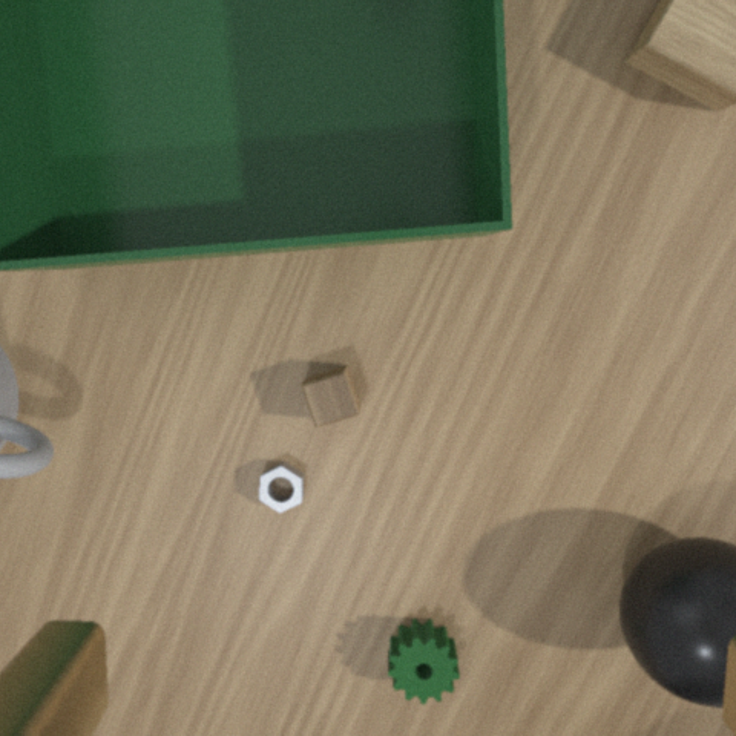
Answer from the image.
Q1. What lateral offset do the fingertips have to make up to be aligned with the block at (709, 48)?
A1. 12.9 centimetres to the right.

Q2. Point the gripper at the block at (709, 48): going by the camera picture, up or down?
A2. Up.

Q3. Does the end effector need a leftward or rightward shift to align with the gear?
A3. Right.

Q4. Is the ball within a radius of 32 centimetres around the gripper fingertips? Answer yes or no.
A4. Yes.

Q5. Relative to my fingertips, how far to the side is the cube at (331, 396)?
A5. 1.5 centimetres to the left.

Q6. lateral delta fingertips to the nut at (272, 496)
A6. 4.4 centimetres to the left.

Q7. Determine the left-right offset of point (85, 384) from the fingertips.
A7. 13.5 centimetres to the left.

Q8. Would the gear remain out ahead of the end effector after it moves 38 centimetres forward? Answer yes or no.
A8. No.

